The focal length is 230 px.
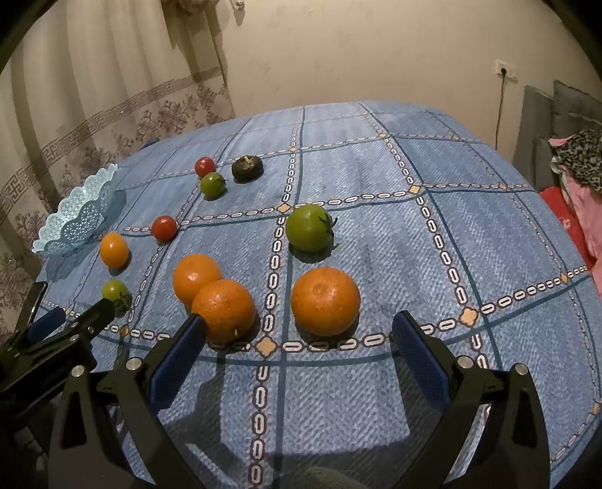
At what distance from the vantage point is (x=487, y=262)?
126 millimetres

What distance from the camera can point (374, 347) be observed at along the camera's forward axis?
11.6 centimetres

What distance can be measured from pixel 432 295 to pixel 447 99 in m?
1.224

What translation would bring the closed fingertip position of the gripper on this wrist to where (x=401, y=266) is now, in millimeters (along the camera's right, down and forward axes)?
(68, -24, 16)

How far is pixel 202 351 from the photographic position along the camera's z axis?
128 mm

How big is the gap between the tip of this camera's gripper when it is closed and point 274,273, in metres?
0.043

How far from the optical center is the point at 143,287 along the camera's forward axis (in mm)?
172

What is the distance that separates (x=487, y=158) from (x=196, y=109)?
1.109 metres

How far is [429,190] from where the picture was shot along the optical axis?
0.187m

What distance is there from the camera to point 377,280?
0.144 metres

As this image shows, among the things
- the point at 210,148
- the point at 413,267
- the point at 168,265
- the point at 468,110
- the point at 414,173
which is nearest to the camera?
the point at 413,267

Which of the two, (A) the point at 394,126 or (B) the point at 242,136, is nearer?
(A) the point at 394,126

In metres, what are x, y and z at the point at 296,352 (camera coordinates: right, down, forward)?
(-0.002, 0.059, 0.123)

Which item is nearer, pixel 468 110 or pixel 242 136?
pixel 242 136

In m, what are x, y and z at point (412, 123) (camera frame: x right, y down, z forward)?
(0.182, -0.201, 0.302)

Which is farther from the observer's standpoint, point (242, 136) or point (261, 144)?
point (242, 136)

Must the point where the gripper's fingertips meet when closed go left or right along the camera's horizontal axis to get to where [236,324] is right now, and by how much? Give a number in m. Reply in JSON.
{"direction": "left", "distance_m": 0.035}

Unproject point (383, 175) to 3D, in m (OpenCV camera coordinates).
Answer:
(0.088, -0.076, 0.220)

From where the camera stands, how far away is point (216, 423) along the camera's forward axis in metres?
0.095

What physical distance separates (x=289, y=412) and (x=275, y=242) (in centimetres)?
12.5

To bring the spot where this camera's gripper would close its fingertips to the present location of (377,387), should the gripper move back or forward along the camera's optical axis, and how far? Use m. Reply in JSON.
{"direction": "back", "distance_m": 0.028}

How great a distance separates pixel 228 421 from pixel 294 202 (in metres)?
0.186

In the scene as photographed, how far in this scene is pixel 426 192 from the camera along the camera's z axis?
185mm

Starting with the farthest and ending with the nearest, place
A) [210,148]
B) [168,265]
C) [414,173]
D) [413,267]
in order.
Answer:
[210,148] > [414,173] > [168,265] > [413,267]

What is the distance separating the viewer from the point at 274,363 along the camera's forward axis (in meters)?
0.120

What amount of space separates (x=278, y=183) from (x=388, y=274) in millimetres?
154

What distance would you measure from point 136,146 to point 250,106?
65.2 cm
